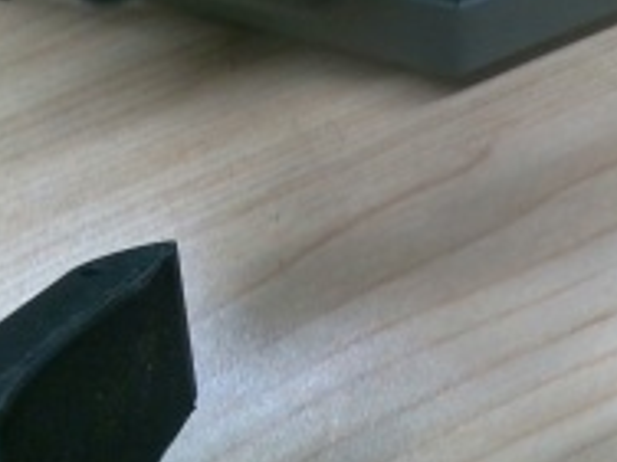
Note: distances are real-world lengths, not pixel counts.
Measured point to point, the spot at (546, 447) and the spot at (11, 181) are 14.1 centimetres apart.
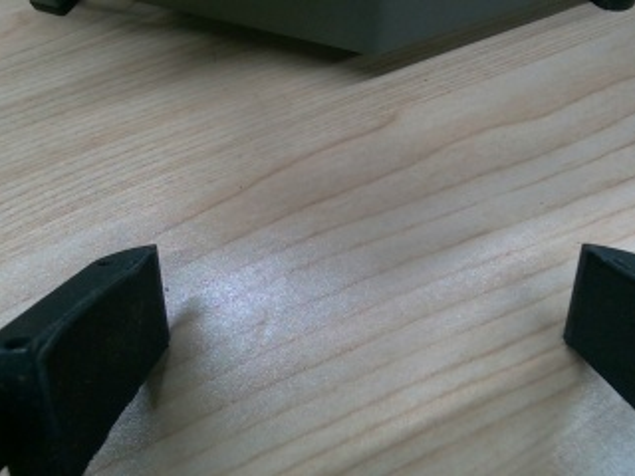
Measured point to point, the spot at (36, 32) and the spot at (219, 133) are 9.2 centimetres apart.
